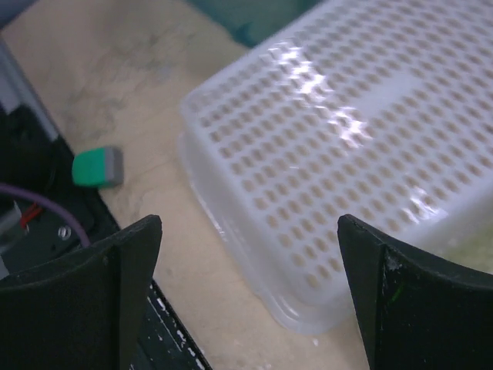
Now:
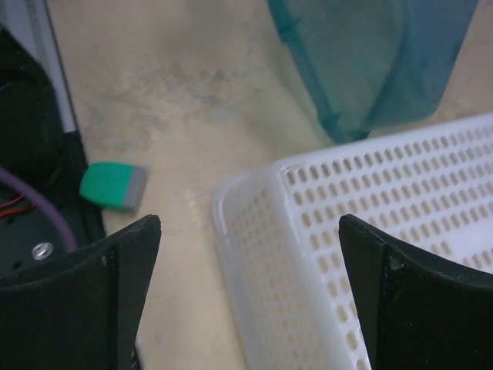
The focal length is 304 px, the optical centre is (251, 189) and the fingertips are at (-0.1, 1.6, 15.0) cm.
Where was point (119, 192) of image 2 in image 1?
[100, 171]
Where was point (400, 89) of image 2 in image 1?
out of view
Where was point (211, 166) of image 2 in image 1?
[167, 122]
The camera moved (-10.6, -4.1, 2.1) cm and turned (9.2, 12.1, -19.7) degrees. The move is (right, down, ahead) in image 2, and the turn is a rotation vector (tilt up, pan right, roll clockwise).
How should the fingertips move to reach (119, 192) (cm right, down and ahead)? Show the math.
Same point in image 1: (100, 171)
Lens distortion: small
Corrected for the turn = (100, 171) rotated by (-9.2, -12.1, 19.7) degrees = (22, 152)
Shift in x = 22 − 119 = -97 px
Pixels from centre = 22 − 251 = -229 px
Depth = (focal length × move right − pixels from centre × move ahead) / shift = (304 × (-10.6) − (-229) × 2.1) / (-97) = (-3222.4 − (-480.9)) / (-97) = -2741.5 / (-97) = 28.3 cm
Right of the camera ≈ -12.4 cm
Down from the camera ≈ 0.3 cm
From the fingertips = (right, down, depth) − fingertips = (-12.4, 0.3, 28.3) − (-0.1, 1.6, 15.0) = (-12.3, -1.3, 13.3) cm
Between the fingers? no
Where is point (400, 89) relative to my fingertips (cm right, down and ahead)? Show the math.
Same point in image 1: out of view, so can't triangulate
Estimated depth ≈ 25.2 cm
Right of the camera ≈ 12.5 cm
Down from the camera ≈ -8.4 cm
From the fingertips = (right, down, depth) − fingertips = (12.5, -8.4, 25.2) − (-0.1, 1.6, 15.0) = (12.6, -10.0, 10.2) cm
Between the fingers? no
